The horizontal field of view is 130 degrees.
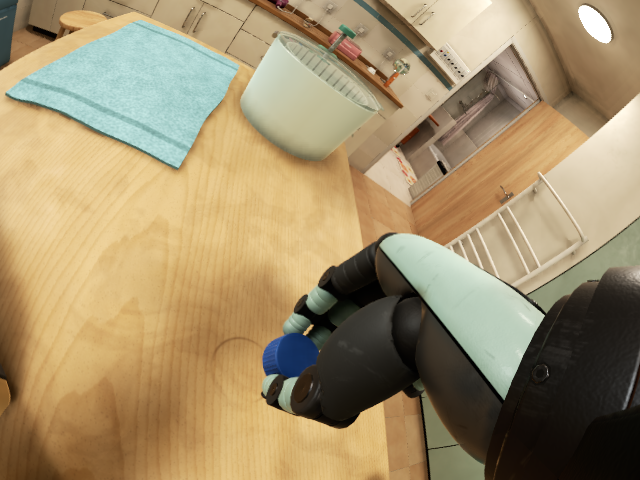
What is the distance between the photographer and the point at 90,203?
21.7 cm

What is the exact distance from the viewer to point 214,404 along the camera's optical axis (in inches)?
8.04

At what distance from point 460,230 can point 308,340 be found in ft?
8.587

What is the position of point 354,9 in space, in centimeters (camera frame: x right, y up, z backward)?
(25.4, 169.5, -157.3)

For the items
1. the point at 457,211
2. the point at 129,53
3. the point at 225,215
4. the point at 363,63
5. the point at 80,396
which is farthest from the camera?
the point at 457,211

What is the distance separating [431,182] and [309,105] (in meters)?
3.131

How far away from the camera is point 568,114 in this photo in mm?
1846

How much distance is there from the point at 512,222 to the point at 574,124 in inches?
67.70

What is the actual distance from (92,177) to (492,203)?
8.847ft

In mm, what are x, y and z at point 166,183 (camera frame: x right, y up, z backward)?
(-182, 67, -295)

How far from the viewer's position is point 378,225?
2386 millimetres

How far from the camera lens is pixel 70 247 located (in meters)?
0.185

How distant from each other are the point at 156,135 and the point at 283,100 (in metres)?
0.215

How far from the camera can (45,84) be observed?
0.212m

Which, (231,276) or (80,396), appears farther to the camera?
(231,276)

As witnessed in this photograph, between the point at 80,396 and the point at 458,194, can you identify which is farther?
the point at 458,194

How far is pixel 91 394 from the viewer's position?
141 millimetres

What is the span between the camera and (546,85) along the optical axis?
185.2 centimetres

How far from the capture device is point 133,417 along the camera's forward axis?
154mm

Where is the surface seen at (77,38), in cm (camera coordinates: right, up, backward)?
(-45.5, 37.8, -28.6)

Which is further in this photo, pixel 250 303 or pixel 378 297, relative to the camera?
pixel 250 303

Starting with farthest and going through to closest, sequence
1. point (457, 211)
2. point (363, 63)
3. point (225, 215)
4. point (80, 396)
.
point (457, 211) > point (363, 63) > point (225, 215) > point (80, 396)

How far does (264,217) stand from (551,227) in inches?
61.97
